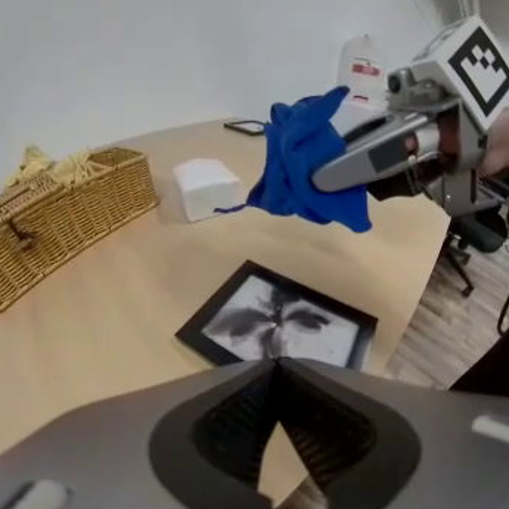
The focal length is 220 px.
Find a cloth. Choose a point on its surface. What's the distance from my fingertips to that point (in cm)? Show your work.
Where the fingertips would meet: pixel (285, 357), depth ≈ 11.0 cm
Cloth: pixel (303, 140), depth ≈ 15.7 cm
Forward = object depth - fingertip depth = 15.7 - 11.0 = 4.7 cm
Right of the fingertips ≈ 1.7 cm
Down from the fingertips ≈ -14.0 cm
Straight-line distance = √(forward² + right² + down²) = √(4.7² + 1.7² + (-14.0)²) = 14.9 cm
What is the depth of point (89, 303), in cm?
20.5
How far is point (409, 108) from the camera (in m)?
0.146
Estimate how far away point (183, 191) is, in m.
0.289
